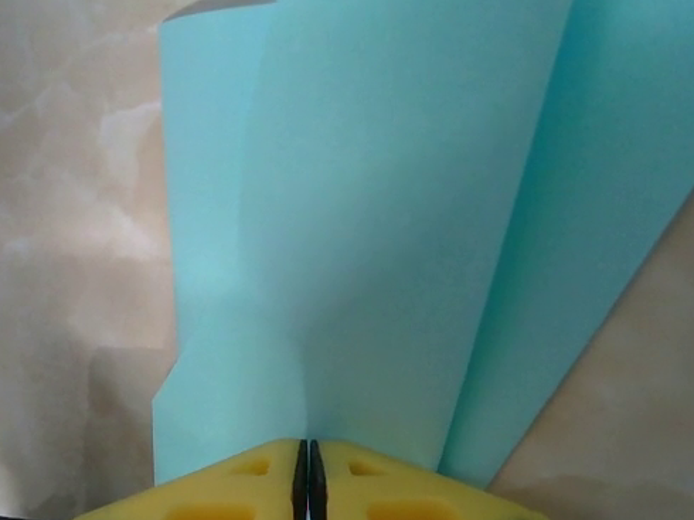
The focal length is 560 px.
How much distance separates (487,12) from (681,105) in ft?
0.075

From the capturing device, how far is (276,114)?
0.083 meters

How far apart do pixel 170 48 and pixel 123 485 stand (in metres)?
0.100

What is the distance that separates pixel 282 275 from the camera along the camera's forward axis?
3.50 inches

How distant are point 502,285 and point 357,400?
0.098 feet

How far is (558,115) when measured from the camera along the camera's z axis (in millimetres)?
64

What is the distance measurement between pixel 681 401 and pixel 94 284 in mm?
107

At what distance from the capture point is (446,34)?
68 mm

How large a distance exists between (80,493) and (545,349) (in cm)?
13.0

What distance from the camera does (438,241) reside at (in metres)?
0.074

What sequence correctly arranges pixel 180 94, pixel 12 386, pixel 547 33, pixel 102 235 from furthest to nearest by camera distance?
pixel 12 386, pixel 102 235, pixel 180 94, pixel 547 33

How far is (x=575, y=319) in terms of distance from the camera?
68 mm

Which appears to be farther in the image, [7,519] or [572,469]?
[7,519]

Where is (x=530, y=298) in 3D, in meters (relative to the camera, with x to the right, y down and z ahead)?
(0.022, 0.005, 0.070)

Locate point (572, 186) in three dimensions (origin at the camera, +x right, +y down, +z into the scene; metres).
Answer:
(0.025, -0.008, 0.064)

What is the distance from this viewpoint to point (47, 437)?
0.476 feet

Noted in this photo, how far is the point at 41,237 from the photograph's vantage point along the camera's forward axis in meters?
0.125

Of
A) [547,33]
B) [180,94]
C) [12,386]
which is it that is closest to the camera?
[547,33]

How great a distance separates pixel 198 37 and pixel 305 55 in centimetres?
2.1

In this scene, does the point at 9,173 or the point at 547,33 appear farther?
the point at 9,173

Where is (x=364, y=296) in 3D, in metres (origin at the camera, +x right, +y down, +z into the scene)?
(0.002, 0.005, 0.082)

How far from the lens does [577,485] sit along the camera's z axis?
0.238ft

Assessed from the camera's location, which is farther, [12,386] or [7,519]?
[12,386]
